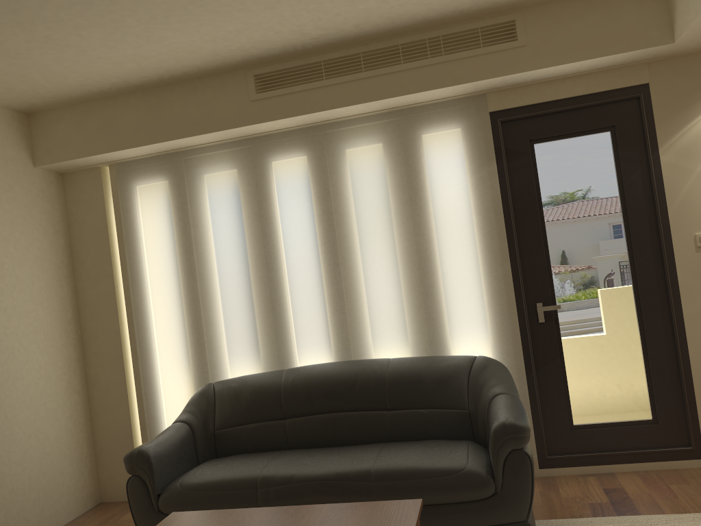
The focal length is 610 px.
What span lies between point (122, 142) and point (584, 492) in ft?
12.7

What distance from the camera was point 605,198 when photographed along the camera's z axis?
4011 millimetres

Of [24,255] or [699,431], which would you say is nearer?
[699,431]

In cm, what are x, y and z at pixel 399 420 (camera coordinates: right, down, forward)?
(30, 98, 377)

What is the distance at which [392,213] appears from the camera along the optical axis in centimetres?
423

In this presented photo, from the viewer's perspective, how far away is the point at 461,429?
12.1ft

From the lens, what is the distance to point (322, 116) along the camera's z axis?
13.7 feet

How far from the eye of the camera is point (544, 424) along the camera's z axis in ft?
13.3

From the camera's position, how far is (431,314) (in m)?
4.18

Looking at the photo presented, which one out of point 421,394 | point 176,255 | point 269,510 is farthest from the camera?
point 176,255

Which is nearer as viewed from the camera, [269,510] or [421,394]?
[269,510]

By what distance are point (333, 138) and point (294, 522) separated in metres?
2.67

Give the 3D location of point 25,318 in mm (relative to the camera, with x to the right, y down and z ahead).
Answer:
(-2261, 388, 4226)

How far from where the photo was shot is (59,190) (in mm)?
4763

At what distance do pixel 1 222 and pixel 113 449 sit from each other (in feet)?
6.20

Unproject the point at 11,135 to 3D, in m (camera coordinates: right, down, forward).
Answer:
(-2.42, -0.91, 4.34)

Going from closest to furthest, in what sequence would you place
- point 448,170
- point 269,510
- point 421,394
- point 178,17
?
point 269,510 < point 178,17 < point 421,394 < point 448,170

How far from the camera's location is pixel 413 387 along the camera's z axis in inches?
149

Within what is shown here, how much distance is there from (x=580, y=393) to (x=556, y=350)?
1.07ft

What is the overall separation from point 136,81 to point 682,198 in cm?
368

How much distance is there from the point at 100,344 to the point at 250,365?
1258 millimetres

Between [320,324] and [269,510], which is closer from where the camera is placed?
[269,510]

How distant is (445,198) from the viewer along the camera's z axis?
13.6 ft
